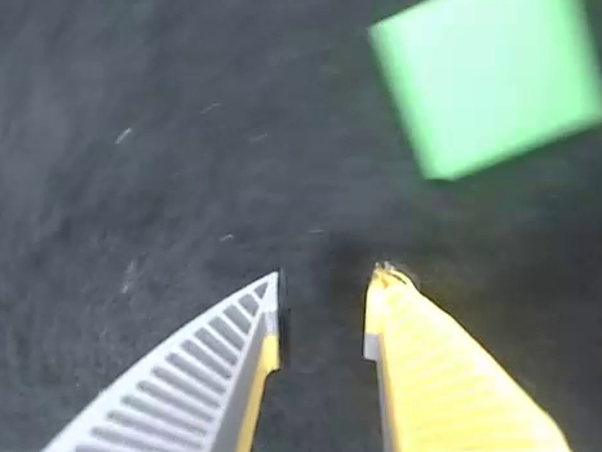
the green square @ [491, 61] z-depth - 12 cm
point [144, 9] distance from lens - 13 cm
estimated depth of point [208, 141] - 14 cm
3D dist the green square @ [491, 61] to point [393, 147] - 3 cm
depth reading for point [94, 239] - 14 cm
viewer distance to point [349, 326] - 15 cm
point [393, 147] depth (from camera) - 13 cm
sensor-to-point [570, 323] distance - 14 cm
